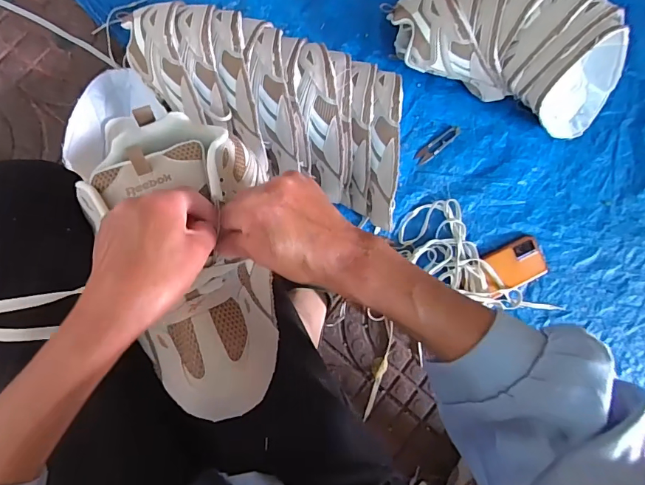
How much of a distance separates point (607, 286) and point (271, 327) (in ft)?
2.49

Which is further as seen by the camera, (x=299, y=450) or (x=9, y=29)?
(x=9, y=29)

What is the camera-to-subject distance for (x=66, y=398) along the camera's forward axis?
0.20m

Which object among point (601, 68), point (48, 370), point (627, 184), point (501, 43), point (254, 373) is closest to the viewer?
point (48, 370)

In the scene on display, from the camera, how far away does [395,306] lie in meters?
0.28

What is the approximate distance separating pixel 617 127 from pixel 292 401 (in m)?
0.84

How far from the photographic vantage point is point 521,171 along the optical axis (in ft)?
2.65

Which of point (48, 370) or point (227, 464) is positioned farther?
point (227, 464)

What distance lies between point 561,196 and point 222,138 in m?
0.73

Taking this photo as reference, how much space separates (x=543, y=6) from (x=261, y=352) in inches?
24.81

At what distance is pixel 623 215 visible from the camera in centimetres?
86.6

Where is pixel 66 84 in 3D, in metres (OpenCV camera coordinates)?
(-0.416, -0.256, 0.621)

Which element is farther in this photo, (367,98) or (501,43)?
(501,43)

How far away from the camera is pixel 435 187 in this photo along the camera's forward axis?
0.77 m

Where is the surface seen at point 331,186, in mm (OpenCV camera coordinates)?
(11, -87, 640)

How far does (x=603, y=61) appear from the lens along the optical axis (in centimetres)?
73.7

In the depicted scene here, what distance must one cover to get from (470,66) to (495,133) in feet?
0.56

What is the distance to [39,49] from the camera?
0.61m

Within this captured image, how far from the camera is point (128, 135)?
1.067ft

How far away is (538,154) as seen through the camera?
0.81m

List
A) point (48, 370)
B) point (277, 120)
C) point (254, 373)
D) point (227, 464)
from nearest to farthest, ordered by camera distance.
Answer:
1. point (48, 370)
2. point (254, 373)
3. point (227, 464)
4. point (277, 120)

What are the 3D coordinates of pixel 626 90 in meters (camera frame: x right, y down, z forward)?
(0.583, -0.299, 0.863)

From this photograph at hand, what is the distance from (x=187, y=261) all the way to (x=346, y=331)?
1.750ft
